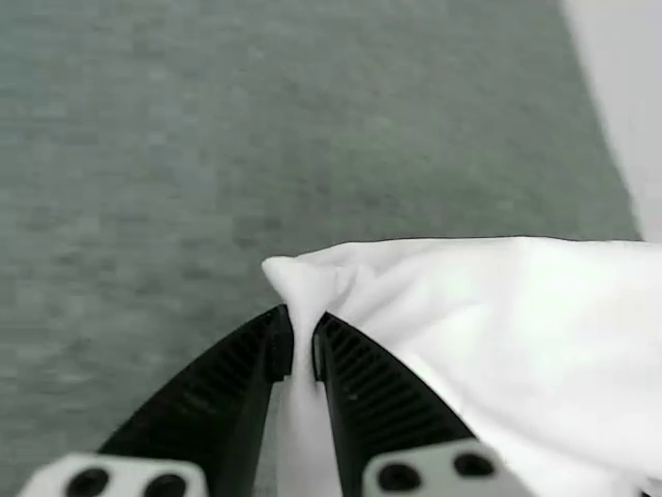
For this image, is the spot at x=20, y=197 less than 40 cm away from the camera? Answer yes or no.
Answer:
yes
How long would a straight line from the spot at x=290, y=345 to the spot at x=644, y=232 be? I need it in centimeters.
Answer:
It's about 45.9 cm.
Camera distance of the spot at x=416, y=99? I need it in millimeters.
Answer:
387 mm from the camera.
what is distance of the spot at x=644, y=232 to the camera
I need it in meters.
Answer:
The spot at x=644, y=232 sits about 0.452 m away.
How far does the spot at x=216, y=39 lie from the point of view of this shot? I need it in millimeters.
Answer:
Approximately 326 mm.
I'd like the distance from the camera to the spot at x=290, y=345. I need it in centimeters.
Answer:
I'd estimate 12.7 cm.
